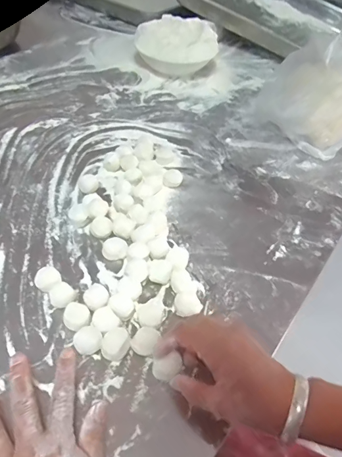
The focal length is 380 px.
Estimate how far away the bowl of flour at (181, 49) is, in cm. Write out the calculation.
Edge pixels: (134, 44), (218, 44)
True size ≈ 17.2 cm
Size in pixels = 218 - 134 = 84 px
Depth = focal length × true size / size in pixels = 380 × 17.2 / 84 = 77.8 cm
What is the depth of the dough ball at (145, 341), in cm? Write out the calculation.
Edge pixels: (152, 327), (139, 355)
True size ≈ 3.1 cm
Size in pixels = √((152 - 139)² + (355 - 327)²) = 31 px
Depth = focal length × true size / size in pixels = 380 × 3.1 / 31 = 38.0 cm
